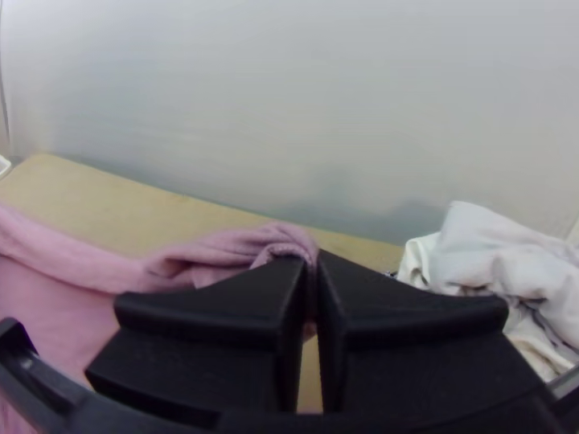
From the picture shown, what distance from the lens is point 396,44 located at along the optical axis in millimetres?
316

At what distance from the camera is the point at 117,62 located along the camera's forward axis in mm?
401

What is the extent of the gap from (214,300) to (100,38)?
0.616m

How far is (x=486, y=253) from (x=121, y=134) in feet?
2.073

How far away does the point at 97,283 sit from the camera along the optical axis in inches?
9.83

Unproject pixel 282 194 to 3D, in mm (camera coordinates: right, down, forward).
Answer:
(-12, -40, 497)

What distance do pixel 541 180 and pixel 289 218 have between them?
0.523 m

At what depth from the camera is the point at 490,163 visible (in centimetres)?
38.7

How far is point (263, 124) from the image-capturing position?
43.0 centimetres

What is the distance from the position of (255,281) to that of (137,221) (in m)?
0.435

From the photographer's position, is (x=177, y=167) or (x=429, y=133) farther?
(x=177, y=167)

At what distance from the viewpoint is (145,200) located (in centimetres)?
46.9

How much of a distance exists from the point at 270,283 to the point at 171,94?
1.565ft

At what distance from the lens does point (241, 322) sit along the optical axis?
0.040 meters

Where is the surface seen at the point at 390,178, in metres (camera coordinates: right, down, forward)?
(0.170, -0.064, 0.443)

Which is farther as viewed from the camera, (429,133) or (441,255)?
(429,133)

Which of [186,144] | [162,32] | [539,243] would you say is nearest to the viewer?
[539,243]

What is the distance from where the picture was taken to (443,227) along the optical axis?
238 mm

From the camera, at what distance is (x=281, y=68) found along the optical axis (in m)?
0.371

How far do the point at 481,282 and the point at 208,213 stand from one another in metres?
0.413

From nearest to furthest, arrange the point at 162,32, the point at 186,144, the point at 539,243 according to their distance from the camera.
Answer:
the point at 539,243
the point at 162,32
the point at 186,144

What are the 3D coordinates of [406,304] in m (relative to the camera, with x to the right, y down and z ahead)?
(0.022, 0.017, 0.047)

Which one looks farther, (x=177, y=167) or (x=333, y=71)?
(x=177, y=167)
